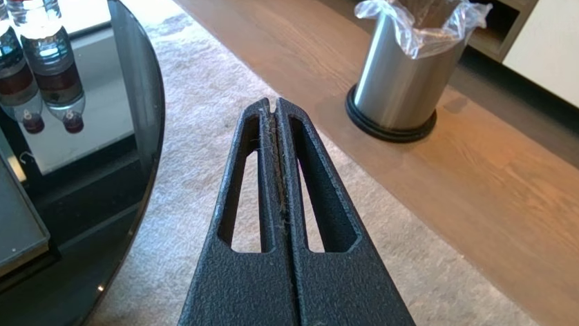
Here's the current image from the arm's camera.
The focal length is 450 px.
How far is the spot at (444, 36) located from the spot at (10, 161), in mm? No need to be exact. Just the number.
790

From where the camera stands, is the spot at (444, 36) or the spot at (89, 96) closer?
spot at (89, 96)

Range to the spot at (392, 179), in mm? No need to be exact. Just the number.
1076

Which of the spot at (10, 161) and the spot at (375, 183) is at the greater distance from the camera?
spot at (375, 183)

